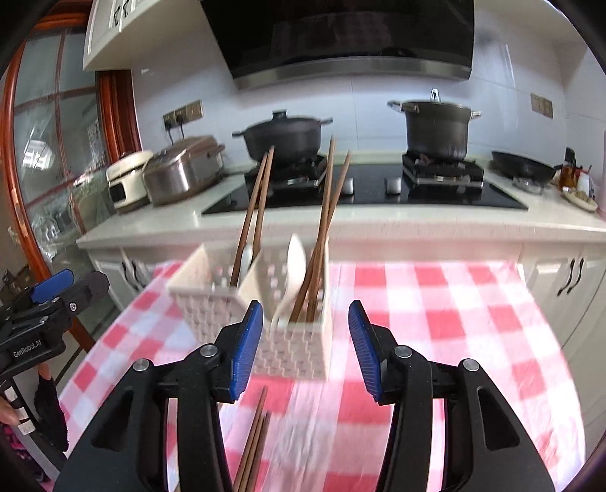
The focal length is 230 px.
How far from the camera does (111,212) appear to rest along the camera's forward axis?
1082 millimetres

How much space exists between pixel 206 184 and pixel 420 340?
0.830 m

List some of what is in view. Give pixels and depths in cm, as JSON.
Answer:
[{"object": "red-and-white checked tablecloth", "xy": [454, 322], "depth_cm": 27.7}]

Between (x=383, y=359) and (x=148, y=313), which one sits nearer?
(x=383, y=359)

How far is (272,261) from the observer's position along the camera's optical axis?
9.93 inches

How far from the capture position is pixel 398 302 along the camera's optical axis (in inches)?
13.26

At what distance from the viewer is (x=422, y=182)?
53.0cm

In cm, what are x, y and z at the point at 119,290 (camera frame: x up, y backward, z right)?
(-17.1, -76.4, -79.9)

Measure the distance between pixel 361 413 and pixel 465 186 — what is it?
0.587 meters

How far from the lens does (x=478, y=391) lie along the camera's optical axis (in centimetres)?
5.0

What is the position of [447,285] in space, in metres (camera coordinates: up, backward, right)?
(-0.060, -0.347, 0.247)

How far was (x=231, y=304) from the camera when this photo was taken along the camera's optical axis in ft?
0.610

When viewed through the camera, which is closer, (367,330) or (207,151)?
(367,330)

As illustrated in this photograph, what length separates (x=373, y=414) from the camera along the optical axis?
195mm

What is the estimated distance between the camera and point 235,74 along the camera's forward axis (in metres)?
0.671

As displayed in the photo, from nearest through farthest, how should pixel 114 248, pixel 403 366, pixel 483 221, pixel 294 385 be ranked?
pixel 403 366
pixel 294 385
pixel 483 221
pixel 114 248

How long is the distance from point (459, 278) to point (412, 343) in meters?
0.179

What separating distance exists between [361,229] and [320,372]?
0.815ft
